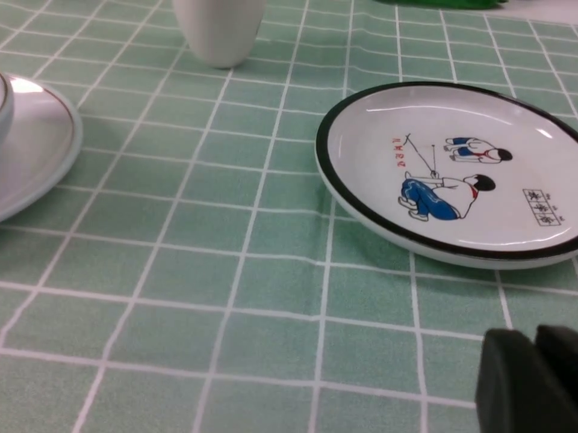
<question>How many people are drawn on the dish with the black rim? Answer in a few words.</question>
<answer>Two people</answer>
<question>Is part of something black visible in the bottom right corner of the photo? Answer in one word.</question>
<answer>Yes</answer>
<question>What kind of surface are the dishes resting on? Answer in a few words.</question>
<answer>A green tiled surface</answer>
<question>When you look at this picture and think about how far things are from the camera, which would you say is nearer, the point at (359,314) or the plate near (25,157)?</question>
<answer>Looks like the point at (359,314).</answer>
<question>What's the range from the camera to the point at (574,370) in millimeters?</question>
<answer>89 mm.</answer>
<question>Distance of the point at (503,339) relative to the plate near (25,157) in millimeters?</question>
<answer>Straight line: 325 mm.</answer>
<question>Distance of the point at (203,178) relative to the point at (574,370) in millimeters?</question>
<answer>Close to 295 mm.</answer>
